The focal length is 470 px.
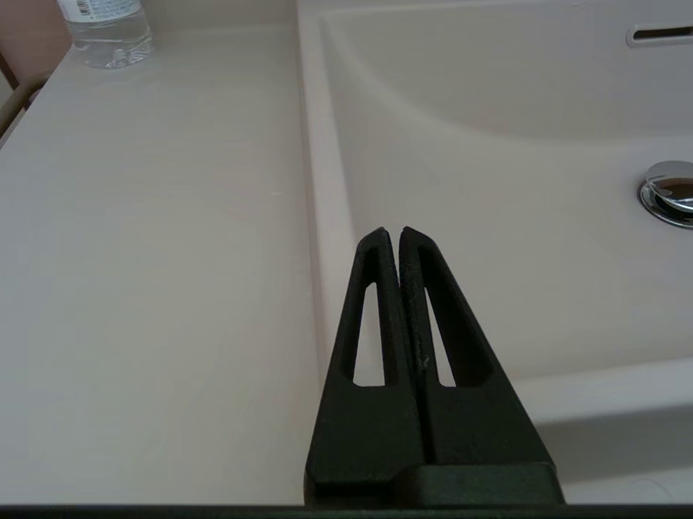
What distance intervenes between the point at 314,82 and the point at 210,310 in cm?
13.5

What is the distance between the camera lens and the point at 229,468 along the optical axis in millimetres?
198

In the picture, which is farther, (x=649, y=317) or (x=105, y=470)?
(x=649, y=317)

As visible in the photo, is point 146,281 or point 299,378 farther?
point 146,281

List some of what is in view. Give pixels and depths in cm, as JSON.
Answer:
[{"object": "sink basin", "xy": [504, 273], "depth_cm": 33.6}, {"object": "counter", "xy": [107, 289], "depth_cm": 26.4}]

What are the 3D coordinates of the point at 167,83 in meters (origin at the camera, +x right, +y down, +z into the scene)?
(-0.158, -0.155, 0.416)

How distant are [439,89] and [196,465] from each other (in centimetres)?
33.9

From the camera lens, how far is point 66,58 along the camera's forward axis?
1.502 ft

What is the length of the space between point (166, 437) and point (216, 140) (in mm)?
224

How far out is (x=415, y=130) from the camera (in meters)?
0.408

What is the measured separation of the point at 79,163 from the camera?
344 millimetres

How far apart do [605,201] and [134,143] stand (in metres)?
0.379

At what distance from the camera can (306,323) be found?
0.803 ft

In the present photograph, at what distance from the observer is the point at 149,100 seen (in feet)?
1.304

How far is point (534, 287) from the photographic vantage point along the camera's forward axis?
1.078 ft

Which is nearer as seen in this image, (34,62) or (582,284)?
(582,284)

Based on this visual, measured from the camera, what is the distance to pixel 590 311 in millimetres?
315

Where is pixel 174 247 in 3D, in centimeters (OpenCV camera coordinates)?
(-10.3, -0.7, 28.4)
